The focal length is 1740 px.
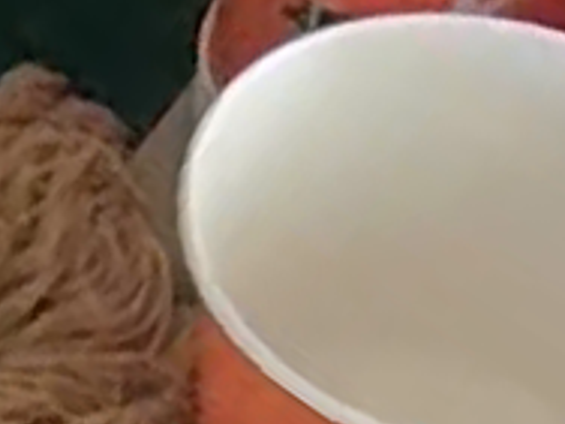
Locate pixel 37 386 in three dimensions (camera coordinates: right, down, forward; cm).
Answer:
(-7.3, 5.2, 51.9)

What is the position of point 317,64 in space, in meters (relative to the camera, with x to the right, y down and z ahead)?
(0.010, -0.042, 0.497)

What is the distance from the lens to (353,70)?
19.90 inches

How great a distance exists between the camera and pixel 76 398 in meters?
0.517

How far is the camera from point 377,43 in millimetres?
501

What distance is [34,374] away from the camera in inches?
20.54

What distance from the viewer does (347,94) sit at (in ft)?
1.673

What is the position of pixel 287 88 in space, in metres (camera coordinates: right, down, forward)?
(0.001, -0.034, 0.490)

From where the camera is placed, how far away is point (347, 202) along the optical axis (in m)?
0.539

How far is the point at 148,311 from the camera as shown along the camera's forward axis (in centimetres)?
53.9

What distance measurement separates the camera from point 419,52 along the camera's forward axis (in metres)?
0.504

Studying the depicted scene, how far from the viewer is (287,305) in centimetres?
55.9
